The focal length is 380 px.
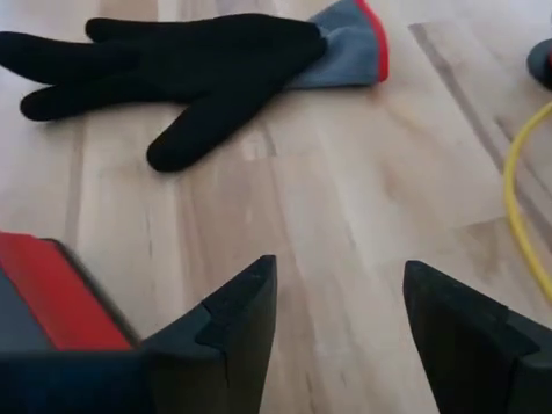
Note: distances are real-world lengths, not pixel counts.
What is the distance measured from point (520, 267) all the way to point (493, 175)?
5.3 centimetres

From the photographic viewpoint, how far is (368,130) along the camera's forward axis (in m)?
0.214

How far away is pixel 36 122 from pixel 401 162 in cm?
21.4

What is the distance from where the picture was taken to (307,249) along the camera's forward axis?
0.176 meters

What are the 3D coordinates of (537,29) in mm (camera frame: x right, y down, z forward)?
(190, -129, 254)

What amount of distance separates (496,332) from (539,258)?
5.23 inches

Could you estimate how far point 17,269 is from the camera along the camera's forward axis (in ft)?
0.428

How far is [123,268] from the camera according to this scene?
179 mm

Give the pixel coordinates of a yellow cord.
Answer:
(520, 227)

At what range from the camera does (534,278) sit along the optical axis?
159 millimetres

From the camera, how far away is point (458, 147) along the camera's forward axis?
202mm

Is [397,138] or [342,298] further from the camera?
[397,138]

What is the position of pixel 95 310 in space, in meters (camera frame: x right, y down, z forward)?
(-0.069, 0.040, 0.150)

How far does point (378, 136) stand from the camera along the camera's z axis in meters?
0.211

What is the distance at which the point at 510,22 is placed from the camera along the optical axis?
26.0 cm

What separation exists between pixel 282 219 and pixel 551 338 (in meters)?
0.135

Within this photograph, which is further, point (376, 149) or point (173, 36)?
point (173, 36)

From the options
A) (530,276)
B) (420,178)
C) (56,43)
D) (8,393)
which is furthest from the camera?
(56,43)
